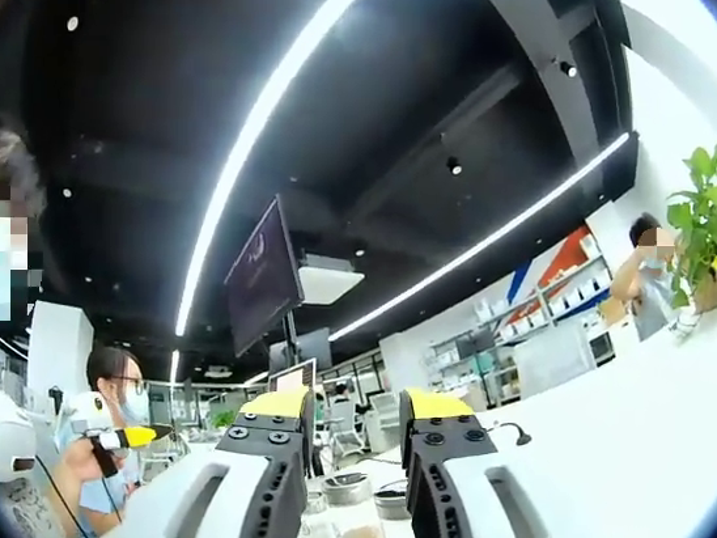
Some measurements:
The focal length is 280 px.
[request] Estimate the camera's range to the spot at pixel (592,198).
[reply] 346 cm
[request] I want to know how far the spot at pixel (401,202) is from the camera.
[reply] 322 cm
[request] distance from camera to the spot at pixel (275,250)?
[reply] 82 cm
